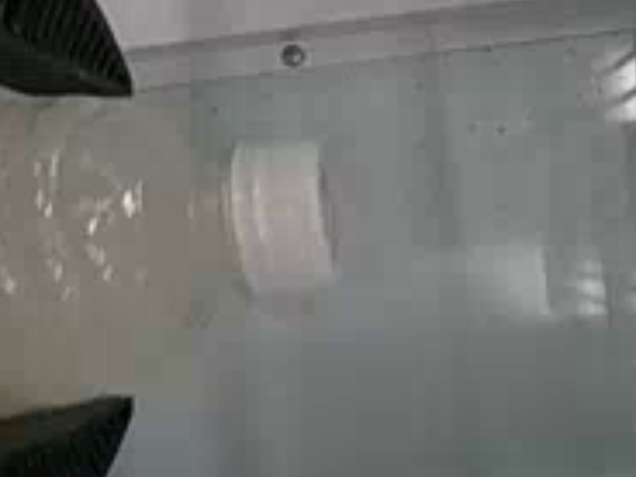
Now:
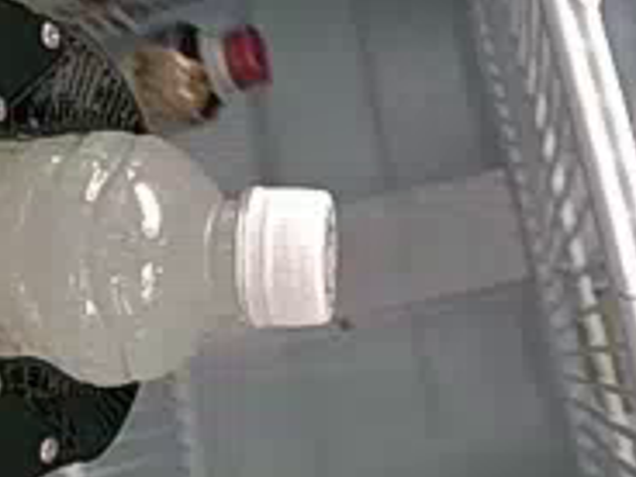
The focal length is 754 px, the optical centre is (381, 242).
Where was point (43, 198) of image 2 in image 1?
moved
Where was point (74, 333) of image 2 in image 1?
moved
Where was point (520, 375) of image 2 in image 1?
[612, 176]
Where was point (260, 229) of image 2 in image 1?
moved
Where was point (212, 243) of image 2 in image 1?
moved
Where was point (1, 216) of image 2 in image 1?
moved
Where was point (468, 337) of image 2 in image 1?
[524, 97]
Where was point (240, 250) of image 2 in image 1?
moved
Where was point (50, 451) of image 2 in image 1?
on the gripper
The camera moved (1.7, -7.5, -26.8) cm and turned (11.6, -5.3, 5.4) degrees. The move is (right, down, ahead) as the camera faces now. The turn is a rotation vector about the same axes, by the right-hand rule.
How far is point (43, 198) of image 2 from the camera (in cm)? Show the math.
In image 1: it moved, so can't triangulate
Depth by eye: about 14.0 cm
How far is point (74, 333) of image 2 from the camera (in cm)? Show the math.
In image 1: it moved, so can't triangulate
Depth by eye: about 14.3 cm
